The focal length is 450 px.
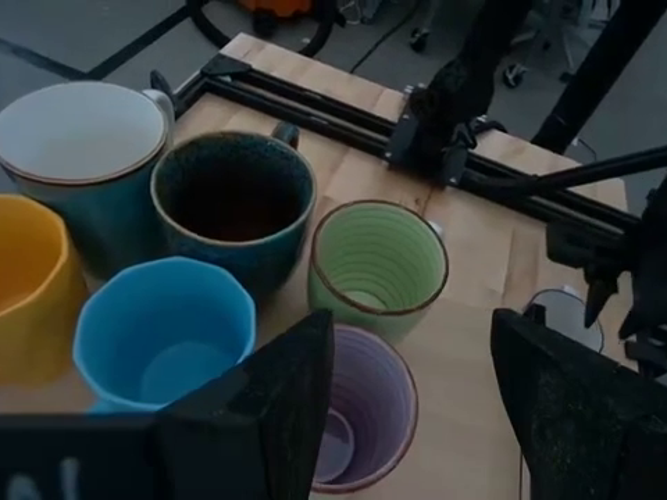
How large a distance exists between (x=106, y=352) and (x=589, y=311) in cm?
40.3

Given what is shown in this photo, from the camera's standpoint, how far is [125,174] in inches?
10.79

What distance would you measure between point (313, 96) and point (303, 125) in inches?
2.52

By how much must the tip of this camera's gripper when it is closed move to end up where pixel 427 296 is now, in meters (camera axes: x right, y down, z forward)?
(0.040, 0.010, 0.178)

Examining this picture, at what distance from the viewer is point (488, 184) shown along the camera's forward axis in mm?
686

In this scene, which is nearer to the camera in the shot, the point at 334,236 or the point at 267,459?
the point at 267,459

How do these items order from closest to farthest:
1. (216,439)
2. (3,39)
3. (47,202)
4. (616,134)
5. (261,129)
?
(216,439)
(47,202)
(261,129)
(3,39)
(616,134)

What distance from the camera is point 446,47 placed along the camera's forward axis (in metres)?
2.715

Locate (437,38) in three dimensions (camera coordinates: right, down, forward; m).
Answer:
(0.650, -1.327, 2.763)

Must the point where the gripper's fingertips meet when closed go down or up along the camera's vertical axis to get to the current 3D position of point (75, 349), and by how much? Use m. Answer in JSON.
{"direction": "down", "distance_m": 0.028}

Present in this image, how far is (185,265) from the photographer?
10.54 inches

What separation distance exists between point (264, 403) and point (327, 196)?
595mm

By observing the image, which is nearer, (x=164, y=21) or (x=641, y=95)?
(x=164, y=21)

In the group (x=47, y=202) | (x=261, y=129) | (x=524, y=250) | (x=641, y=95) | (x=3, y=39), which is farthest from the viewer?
(x=641, y=95)

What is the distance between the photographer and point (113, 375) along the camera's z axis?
0.260m

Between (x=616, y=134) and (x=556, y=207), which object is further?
(x=616, y=134)

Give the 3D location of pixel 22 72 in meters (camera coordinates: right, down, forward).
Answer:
(-1.289, -0.740, 2.006)

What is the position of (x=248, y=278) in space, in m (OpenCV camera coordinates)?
(-0.052, 0.018, 0.286)

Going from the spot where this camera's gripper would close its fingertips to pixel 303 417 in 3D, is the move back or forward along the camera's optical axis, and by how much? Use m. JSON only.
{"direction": "back", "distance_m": 0.029}

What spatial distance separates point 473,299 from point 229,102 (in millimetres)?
487

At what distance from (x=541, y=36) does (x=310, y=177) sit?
330.3 centimetres

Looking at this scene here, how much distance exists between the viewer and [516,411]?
0.088m

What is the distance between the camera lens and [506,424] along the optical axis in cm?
33.5

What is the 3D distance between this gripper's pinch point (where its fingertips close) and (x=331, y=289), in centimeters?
15.9

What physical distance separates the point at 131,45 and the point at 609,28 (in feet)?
6.777

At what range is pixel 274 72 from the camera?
2.622 ft

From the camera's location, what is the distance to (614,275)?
0.381 meters
